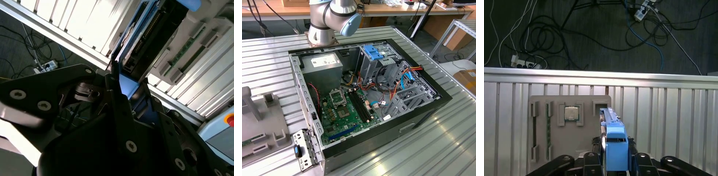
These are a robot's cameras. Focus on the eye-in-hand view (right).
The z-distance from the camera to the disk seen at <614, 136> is 13.3 cm.
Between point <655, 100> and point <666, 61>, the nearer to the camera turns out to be point <655, 100>.
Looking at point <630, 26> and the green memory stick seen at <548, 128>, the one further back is point <630, 26>.
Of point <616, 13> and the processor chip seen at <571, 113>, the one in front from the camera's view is the processor chip seen at <571, 113>.
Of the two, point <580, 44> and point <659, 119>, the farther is point <580, 44>.
